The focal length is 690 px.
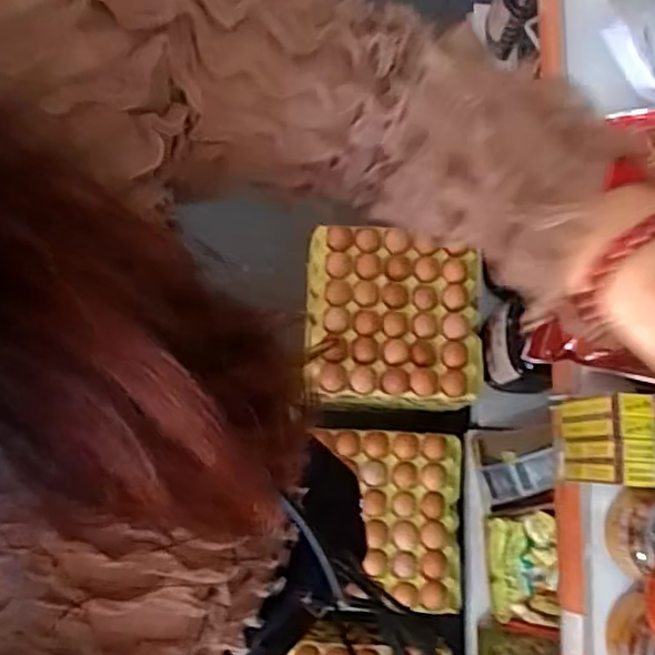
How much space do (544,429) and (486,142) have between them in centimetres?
106.4

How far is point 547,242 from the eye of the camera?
27.6 centimetres

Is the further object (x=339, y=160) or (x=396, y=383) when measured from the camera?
(x=396, y=383)

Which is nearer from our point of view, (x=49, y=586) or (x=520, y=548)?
(x=49, y=586)

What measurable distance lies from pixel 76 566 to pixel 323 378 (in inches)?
36.39

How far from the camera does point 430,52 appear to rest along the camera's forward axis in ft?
1.065

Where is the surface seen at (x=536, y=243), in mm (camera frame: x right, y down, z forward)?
(85, -34, 280)

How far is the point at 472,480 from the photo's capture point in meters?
1.251

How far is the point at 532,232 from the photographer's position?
0.281 meters

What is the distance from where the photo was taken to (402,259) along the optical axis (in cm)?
120.5

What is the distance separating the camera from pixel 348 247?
1.206 metres

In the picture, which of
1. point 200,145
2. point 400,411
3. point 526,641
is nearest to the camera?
point 200,145

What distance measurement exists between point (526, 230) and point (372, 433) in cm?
98.3

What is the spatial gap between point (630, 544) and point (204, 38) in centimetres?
74.5

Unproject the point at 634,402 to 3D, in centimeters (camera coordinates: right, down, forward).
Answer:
(32.1, 7.8, 72.1)

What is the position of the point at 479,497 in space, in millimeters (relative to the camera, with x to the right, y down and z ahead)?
(271, 305, 1234)

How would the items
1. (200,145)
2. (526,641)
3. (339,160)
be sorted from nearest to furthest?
(200,145), (339,160), (526,641)

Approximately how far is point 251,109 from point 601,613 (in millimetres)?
752

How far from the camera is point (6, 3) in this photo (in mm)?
188

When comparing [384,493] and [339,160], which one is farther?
[384,493]

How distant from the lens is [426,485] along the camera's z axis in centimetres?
121.4

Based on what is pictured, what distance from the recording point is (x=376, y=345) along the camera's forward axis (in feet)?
3.838

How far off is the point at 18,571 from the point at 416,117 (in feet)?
0.812
